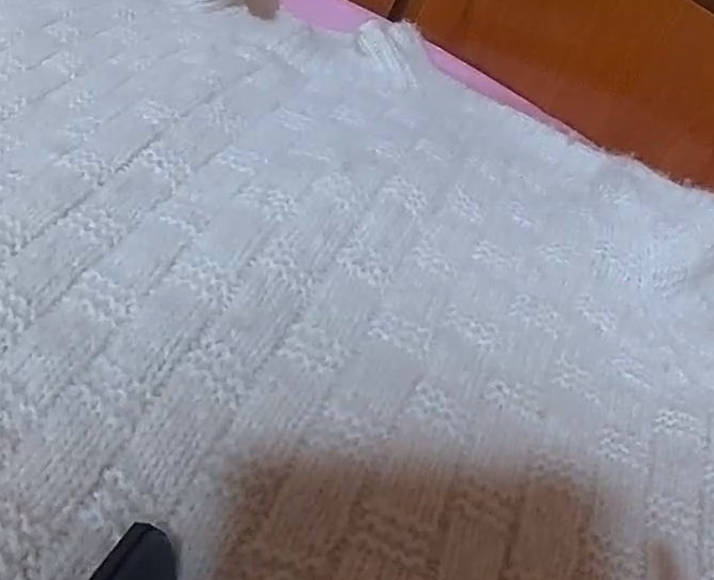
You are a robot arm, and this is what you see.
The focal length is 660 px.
(1) Give the depth of the point at (x=436, y=458) relative to the camera.
Solution: Around 0.143 meters.
(2) Give the depth of the point at (x=365, y=547) relative to the camera.
Solution: Around 0.120 meters.
(3) Give the depth of the point at (x=124, y=307) relative to the camera.
Solution: Around 0.142 meters.
(4) Give the depth of the point at (x=618, y=511) relative to the camera.
Solution: Around 0.148 meters.
(5) Give the depth of the point at (x=339, y=455) relative to the camera.
Solution: Around 0.135 meters.
